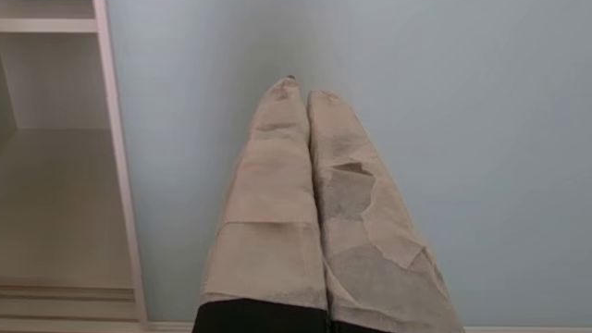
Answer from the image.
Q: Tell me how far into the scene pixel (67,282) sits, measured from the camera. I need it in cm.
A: 92.2
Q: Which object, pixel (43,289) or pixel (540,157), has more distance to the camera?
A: pixel (43,289)
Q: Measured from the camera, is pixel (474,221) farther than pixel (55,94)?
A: No
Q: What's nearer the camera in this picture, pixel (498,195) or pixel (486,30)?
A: pixel (486,30)
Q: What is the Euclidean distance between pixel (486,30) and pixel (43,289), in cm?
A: 73.9
